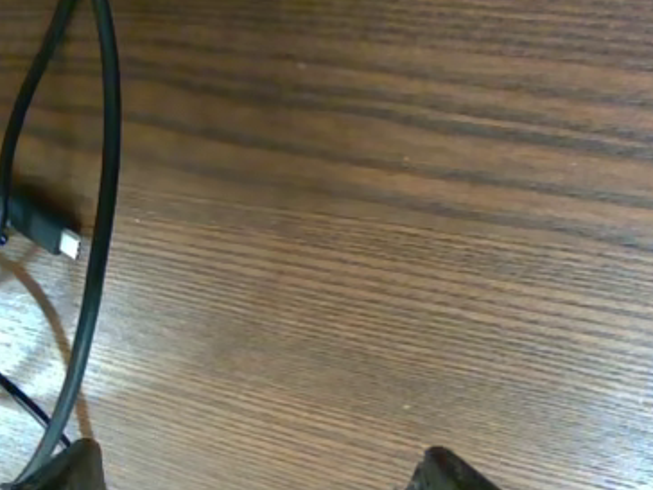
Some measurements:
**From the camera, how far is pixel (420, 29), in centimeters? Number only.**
13.7

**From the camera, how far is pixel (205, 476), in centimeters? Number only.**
18.3

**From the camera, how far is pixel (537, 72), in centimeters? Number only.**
13.3

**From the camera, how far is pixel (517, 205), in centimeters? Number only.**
14.1

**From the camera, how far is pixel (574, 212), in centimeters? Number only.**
13.8

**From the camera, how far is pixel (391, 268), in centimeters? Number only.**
15.2

